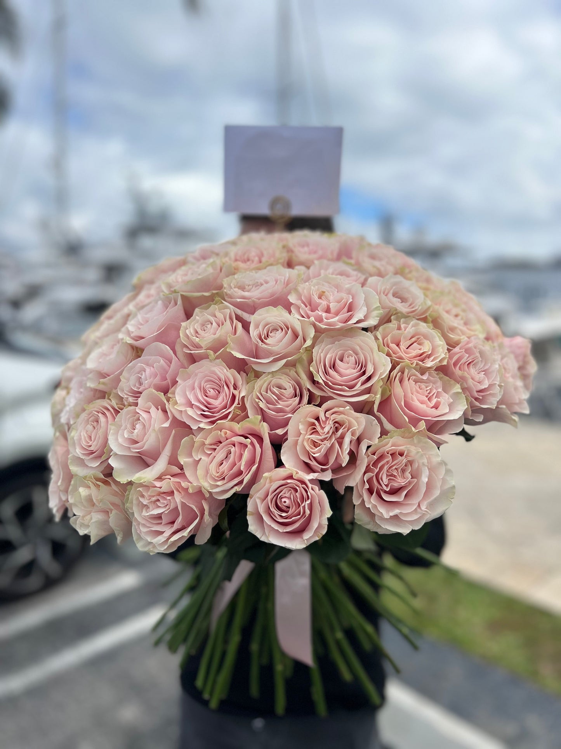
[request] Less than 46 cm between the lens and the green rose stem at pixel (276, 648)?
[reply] No.
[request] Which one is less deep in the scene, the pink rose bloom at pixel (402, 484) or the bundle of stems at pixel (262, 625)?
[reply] The pink rose bloom.
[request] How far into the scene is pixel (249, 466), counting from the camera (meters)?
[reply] 0.862 m.
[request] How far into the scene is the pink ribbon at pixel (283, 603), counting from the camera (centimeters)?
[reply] 105.7 cm.
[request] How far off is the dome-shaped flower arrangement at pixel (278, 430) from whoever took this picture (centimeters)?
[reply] 87.1 cm.
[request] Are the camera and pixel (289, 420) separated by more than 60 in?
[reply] No.
